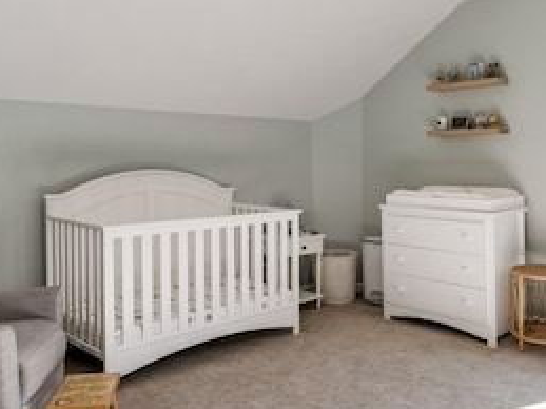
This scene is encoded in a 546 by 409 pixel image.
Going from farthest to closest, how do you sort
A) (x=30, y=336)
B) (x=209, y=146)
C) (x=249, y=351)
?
1. (x=209, y=146)
2. (x=249, y=351)
3. (x=30, y=336)

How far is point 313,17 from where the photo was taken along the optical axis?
3.90 metres

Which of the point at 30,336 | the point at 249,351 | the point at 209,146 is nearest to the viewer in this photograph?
the point at 30,336

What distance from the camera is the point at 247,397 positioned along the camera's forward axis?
2.94 meters

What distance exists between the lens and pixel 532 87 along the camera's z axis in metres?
3.85

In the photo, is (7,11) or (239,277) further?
(239,277)

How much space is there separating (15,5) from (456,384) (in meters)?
2.94

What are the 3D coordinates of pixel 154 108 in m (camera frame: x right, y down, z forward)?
(-0.81, -0.69, 4.18)

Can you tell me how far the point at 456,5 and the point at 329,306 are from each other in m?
2.54

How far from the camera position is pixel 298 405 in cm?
282

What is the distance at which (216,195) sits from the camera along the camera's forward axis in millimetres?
4438

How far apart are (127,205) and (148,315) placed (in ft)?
3.29

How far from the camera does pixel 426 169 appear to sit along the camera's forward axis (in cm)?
462

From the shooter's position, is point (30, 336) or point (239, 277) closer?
point (30, 336)

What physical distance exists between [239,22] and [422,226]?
1819 mm

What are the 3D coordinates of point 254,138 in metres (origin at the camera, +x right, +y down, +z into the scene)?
(-0.13, -0.55, 4.80)

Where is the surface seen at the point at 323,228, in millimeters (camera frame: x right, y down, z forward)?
(486, 210, 5344)

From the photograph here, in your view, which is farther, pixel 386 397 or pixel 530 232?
pixel 530 232

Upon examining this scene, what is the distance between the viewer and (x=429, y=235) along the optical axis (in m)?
3.92

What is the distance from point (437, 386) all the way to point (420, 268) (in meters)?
1.13

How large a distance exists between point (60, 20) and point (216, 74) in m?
1.18

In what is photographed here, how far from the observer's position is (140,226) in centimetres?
318

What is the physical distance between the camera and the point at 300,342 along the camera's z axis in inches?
150
